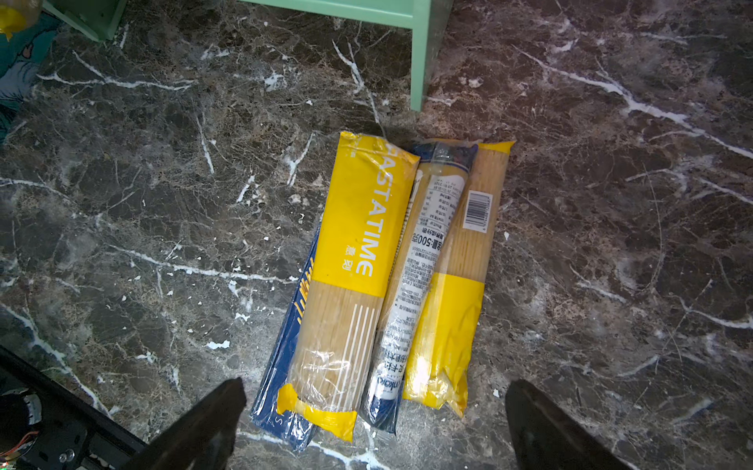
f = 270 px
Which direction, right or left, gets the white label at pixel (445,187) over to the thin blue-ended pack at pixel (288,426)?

Left

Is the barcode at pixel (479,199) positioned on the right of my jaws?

Yes

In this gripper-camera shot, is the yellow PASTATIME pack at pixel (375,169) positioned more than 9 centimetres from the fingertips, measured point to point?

Yes

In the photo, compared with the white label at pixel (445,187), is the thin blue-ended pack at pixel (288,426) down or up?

Down

